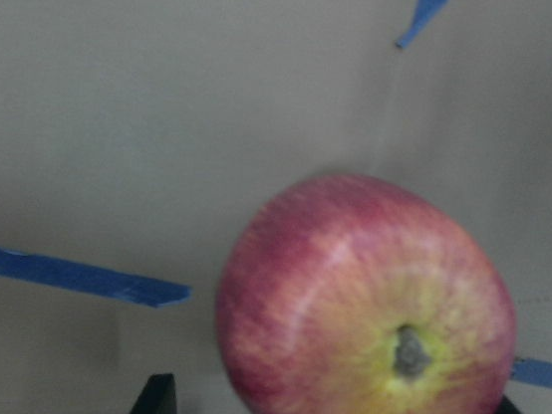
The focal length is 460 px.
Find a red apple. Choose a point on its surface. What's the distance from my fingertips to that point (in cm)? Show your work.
Where the fingertips would meet: at (313, 382), depth ≈ 16.0 cm
Red apple: at (365, 314), depth ≈ 11.6 cm
Forward = object depth - fingertip depth = 11.6 - 16.0 = -4.4 cm
Right of the fingertips ≈ 0.9 cm
Down from the fingertips ≈ -3.3 cm
Straight-line distance = √(forward² + right² + down²) = √((-4.4)² + 0.9² + (-3.3)²) = 5.6 cm
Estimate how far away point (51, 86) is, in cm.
14.6
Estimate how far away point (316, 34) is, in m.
0.149
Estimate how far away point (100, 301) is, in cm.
15.9
